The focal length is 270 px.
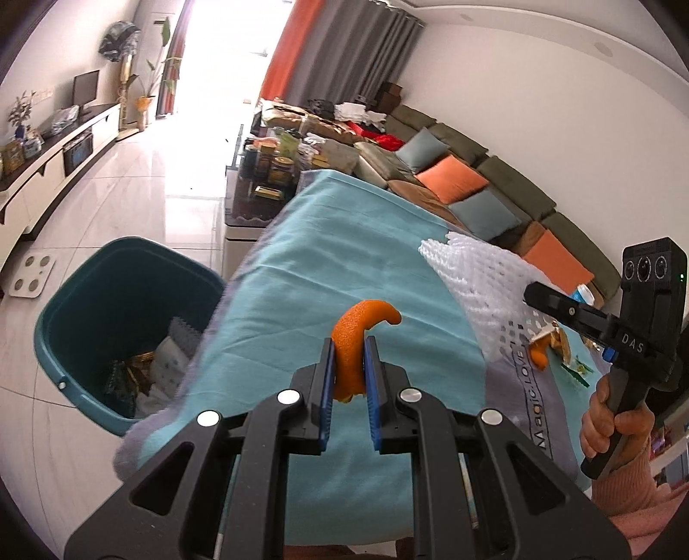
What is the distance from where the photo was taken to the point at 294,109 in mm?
2236

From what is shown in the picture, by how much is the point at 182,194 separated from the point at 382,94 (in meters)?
2.748

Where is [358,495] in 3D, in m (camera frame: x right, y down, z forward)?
(0.006, 0.120, 0.108)

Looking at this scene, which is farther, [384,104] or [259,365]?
[384,104]

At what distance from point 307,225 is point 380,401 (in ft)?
0.739

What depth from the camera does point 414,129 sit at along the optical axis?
2297 millimetres

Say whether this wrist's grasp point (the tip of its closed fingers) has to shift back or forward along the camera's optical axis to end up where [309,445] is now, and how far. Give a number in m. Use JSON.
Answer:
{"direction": "back", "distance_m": 0.066}

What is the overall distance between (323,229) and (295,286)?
0.302 feet

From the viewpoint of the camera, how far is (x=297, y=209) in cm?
30.8

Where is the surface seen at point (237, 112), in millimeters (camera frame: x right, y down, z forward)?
(-1478, -2186, 2800)

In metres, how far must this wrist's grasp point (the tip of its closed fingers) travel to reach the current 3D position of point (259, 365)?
0.059

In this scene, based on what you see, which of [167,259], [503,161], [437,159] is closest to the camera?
[167,259]

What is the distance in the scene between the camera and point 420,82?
8.332 feet

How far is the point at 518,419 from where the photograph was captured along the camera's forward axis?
0.187m

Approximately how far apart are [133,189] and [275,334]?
71.34 inches

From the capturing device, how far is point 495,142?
5.911 ft

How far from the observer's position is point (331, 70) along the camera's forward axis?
2.629 m

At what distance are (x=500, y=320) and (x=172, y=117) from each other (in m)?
3.706

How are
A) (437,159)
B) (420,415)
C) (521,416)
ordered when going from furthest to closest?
1. (437,159)
2. (521,416)
3. (420,415)

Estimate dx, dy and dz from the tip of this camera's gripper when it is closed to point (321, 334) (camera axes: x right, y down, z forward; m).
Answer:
(-0.018, 0.005, 0.052)

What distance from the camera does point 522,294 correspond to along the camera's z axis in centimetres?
15.9

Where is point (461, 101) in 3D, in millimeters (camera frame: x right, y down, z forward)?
(1145, -1770, 2064)

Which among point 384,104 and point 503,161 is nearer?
point 503,161

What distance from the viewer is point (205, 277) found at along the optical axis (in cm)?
25.0

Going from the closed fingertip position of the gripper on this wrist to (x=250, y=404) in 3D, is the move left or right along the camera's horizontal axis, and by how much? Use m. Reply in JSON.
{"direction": "left", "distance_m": 0.054}

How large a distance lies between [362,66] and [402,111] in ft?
3.291

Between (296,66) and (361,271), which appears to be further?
(296,66)
